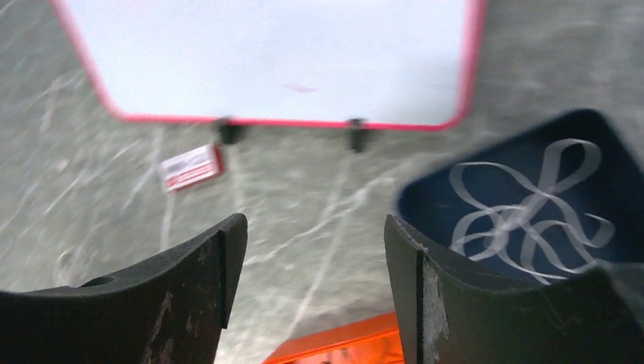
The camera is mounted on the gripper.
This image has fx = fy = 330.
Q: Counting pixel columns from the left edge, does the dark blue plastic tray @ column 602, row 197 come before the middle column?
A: no
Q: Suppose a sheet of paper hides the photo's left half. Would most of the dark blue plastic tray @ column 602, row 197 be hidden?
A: no
